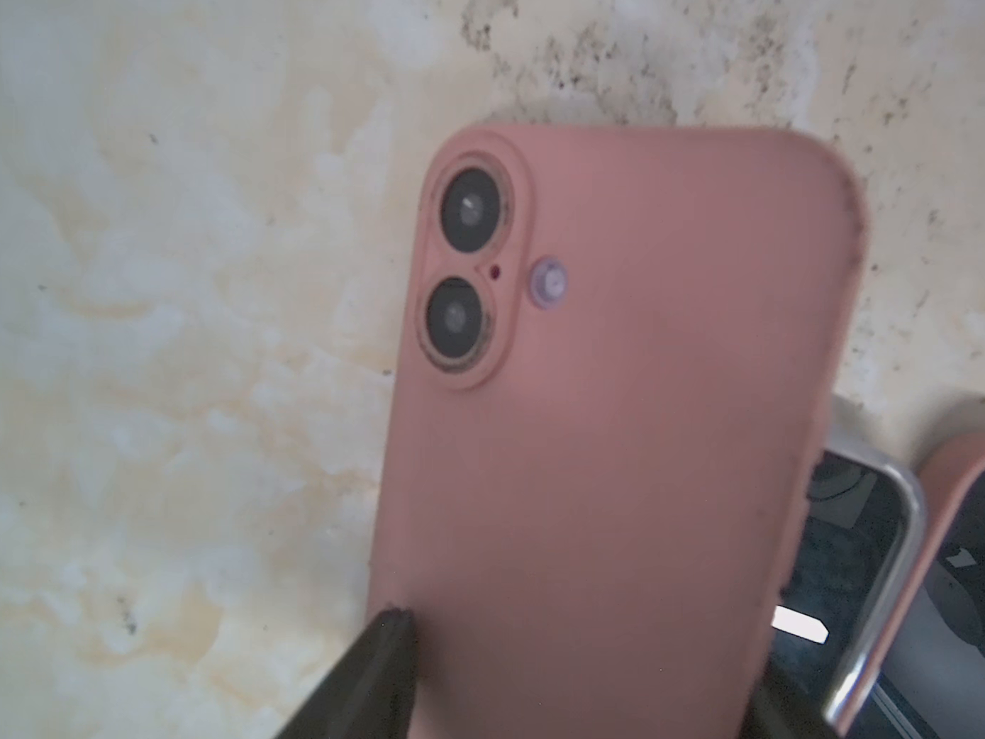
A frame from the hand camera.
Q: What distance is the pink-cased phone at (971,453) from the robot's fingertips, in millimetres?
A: 94
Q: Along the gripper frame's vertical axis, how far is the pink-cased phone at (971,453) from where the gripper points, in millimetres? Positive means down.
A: -26
